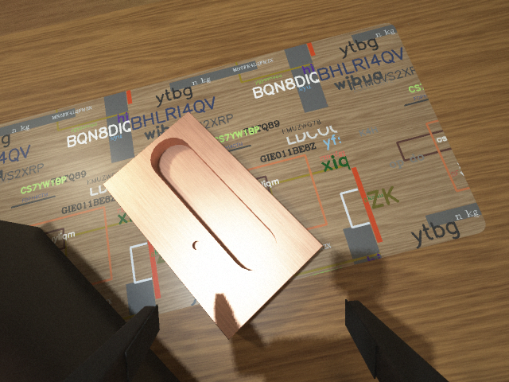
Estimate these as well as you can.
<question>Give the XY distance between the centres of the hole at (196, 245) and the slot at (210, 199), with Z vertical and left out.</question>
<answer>4.4 centimetres</answer>
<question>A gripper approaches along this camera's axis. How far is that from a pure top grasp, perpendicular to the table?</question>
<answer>16 deg</answer>
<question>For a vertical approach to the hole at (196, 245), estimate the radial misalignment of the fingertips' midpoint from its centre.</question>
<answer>7.4 centimetres</answer>
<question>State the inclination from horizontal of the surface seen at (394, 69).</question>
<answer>0 deg</answer>
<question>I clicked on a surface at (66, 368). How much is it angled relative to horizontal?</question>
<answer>90 deg</answer>
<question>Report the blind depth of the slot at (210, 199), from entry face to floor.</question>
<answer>1.8 centimetres</answer>
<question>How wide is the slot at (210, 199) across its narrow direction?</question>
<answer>4.2 centimetres</answer>
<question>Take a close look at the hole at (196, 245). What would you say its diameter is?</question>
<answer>0.8 centimetres</answer>
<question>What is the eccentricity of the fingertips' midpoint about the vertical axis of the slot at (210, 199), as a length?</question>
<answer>10.0 centimetres</answer>
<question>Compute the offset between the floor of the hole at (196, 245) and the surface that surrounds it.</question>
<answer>0.6 centimetres</answer>
